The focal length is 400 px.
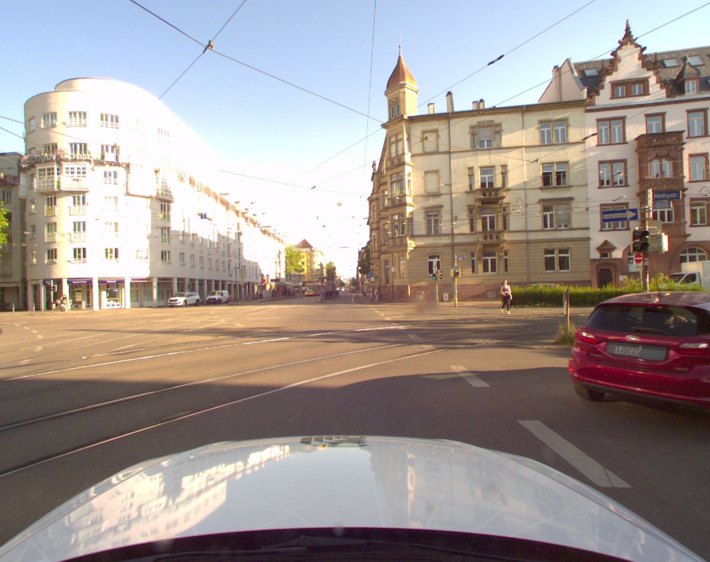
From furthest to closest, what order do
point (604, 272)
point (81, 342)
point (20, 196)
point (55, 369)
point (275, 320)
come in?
point (20, 196) > point (604, 272) > point (275, 320) > point (81, 342) > point (55, 369)

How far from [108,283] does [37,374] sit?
3942 cm

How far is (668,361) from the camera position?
4.38m

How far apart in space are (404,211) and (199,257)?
3073 cm

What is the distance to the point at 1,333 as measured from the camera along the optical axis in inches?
635

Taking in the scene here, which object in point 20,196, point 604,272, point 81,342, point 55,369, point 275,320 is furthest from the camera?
point 20,196

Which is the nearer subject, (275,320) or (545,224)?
(275,320)

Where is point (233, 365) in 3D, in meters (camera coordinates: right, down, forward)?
(-2.50, 1.70, 8.06)

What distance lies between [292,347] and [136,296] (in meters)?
42.6

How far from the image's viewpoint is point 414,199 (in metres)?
39.5

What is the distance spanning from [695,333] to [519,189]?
1451 inches

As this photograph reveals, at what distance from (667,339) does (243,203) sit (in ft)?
255

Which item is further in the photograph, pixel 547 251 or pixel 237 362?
pixel 547 251

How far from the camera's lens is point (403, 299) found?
39806 mm

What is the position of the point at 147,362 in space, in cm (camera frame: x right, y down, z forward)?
(-451, 173, 838)

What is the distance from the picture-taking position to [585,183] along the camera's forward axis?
124ft

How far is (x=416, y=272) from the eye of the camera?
1551 inches

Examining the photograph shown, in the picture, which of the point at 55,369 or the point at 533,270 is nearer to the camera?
the point at 55,369

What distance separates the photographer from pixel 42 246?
4026 centimetres

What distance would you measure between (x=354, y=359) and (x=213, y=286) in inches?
2201

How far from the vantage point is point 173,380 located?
669cm

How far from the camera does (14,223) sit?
4698cm

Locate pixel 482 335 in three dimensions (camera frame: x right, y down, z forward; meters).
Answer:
(3.64, 1.58, 11.94)
